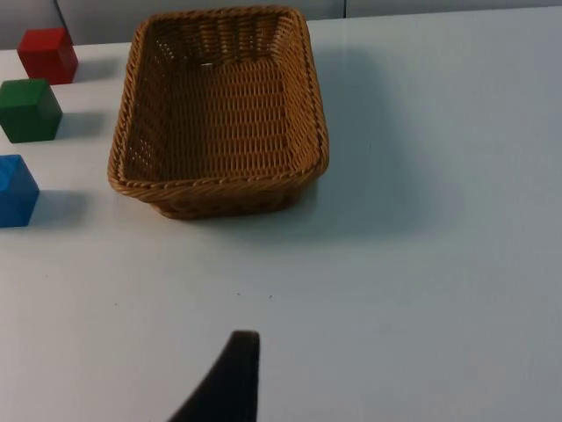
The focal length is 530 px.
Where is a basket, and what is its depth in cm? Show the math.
Location: (220, 199)
Edge pixels: (118, 120), (322, 105)
Size in pixels = sqrt((322 - 118)^2 + (120 - 105)^2) = 205 px
True size: about 19.5 cm
Distance = focal length * true size / size in pixels = 530 * 19.5 / 205 = 50.4 cm
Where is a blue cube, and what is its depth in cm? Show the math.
Location: (16, 189)
Edge pixels: (20, 155), (20, 226)
Size in pixels = 226 - 155 = 71 px
True size: about 6.8 cm
Distance = focal length * true size / size in pixels = 530 * 6.8 / 71 = 50.8 cm
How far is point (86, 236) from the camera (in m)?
0.508
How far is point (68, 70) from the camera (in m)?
0.667
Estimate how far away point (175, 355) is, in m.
0.422
